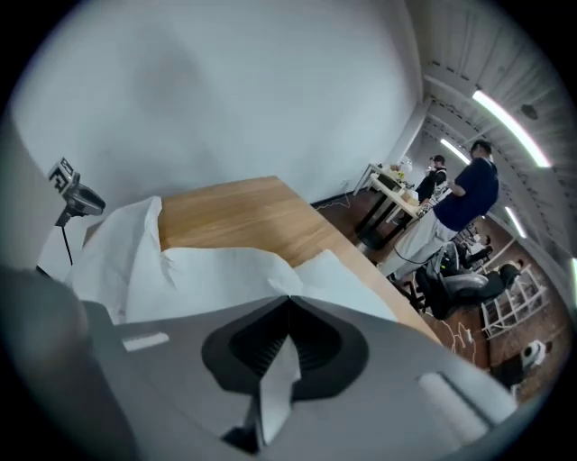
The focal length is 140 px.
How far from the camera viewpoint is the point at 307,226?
46.3 cm

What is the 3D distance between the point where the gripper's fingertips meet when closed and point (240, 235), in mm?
295

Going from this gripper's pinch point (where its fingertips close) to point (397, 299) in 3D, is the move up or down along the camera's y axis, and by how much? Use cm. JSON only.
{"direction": "down", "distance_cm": 16.7}

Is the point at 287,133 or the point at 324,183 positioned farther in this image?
the point at 324,183

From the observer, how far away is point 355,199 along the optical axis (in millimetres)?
2668

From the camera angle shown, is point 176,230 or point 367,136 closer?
point 176,230

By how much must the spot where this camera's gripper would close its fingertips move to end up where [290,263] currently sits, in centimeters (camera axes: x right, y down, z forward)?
(1.0, 3.2, 24.5)

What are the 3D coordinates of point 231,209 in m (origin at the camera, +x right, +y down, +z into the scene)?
(-0.191, -0.071, 0.424)

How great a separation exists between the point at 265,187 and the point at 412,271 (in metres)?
1.667

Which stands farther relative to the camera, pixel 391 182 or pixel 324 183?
pixel 324 183

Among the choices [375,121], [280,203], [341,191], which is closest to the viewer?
[280,203]

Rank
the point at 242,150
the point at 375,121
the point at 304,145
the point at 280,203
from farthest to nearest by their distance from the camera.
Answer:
the point at 375,121
the point at 304,145
the point at 242,150
the point at 280,203

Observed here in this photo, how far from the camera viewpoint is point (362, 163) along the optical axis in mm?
2077

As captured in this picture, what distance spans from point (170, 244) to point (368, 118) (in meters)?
2.149

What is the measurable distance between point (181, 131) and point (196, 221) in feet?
1.732

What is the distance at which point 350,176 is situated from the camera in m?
2.110

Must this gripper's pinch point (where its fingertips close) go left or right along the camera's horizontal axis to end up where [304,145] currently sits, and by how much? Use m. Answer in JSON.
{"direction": "right", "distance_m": 0.134}

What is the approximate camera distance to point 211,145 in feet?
2.021

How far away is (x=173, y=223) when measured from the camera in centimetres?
32.5

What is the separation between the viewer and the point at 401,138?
240.2cm

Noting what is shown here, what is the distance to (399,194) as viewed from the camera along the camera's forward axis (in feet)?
4.338

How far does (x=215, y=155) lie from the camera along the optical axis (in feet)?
2.214

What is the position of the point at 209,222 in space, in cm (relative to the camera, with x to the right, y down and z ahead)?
(-23.4, -2.4, 36.5)

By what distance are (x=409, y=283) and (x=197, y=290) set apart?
2.176 meters

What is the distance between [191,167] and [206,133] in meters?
0.200

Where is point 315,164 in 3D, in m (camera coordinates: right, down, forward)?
(0.282, -0.708, 1.343)

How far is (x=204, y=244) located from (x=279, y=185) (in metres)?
0.405
